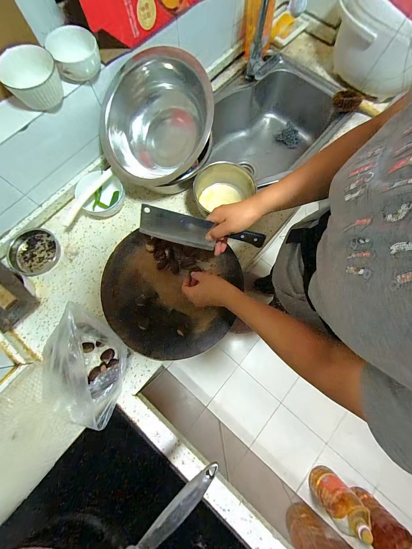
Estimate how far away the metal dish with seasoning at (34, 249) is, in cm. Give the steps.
Endpoints: (7, 253), (60, 253)
Real size ≈ 14.6 cm
Size in pixels = 60 - 7 = 53 px
Focal length ≈ 220 px
Distance = focal length × real size / size in pixels = 220 × 14.6 / 53 = 60.6 cm
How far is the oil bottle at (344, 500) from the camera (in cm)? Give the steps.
Endpoints: (312, 469), (372, 543)
Real size ≈ 42.8 cm
Size in pixels = √((372 - 312)² + (543 - 469)²) = 95 px
Distance = focal length × real size / size in pixels = 220 × 42.8 / 95 = 99.1 cm
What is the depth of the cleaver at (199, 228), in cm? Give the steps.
Endpoints: (140, 216), (261, 247)
Real size ≈ 27.4 cm
Size in pixels = √((261 - 140)² + (247 - 216)²) = 125 px
Distance = focal length × real size / size in pixels = 220 × 27.4 / 125 = 48.2 cm
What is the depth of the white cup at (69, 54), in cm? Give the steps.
Endpoints: (72, 25), (72, 82)
Real size ≈ 12.9 cm
Size in pixels = 82 - 25 = 57 px
Distance = focal length × real size / size in pixels = 220 × 12.9 / 57 = 49.8 cm
